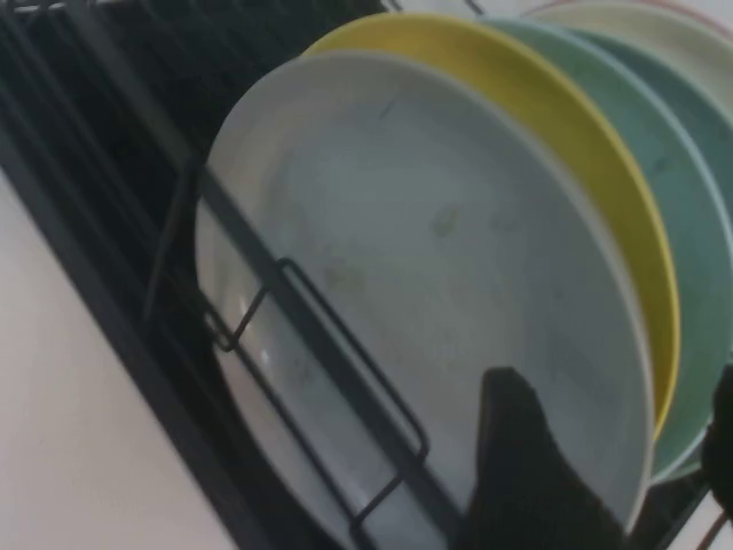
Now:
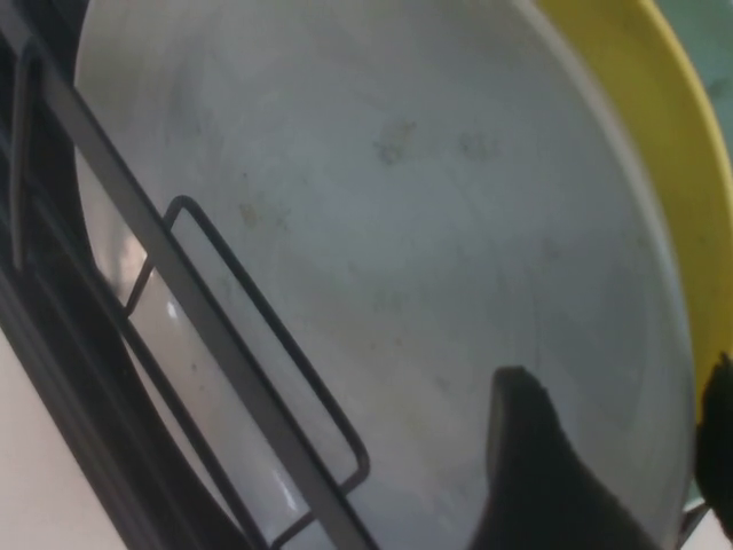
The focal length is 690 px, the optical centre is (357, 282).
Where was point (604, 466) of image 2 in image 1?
[597, 431]
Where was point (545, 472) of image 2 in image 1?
on the gripper
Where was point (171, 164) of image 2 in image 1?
[267, 235]
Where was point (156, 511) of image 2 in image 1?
[258, 503]
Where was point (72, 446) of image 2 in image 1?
[186, 457]
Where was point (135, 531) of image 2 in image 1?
[240, 521]
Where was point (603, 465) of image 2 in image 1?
[597, 430]
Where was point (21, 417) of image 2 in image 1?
[143, 437]
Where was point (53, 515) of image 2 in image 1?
[174, 512]
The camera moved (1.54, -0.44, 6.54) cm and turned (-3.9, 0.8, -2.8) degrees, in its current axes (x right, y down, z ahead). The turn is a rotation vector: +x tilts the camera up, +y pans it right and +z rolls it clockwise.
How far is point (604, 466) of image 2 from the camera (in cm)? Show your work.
Same point in image 1: (597, 431)
Lens distortion: small
With the camera's turn undone = (597, 431) rotated by (3.9, -0.8, 2.8) degrees = (577, 393)
Shift in y = 393 - 466 = -73 px
Pixels from centre = 393 - 282 = 111 px
Depth = (focal length * move down - pixels from centre * move ahead) / shift = (690 * (-0.44) - 111 * 6.54) / (-73) = (-303.6 - 725.94) / (-73) = -1029.54 / (-73) = 14.1 cm
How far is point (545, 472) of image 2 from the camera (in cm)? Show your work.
Same point in image 1: it moves with the camera, so can't triangulate
Depth by eye: about 8.0 cm
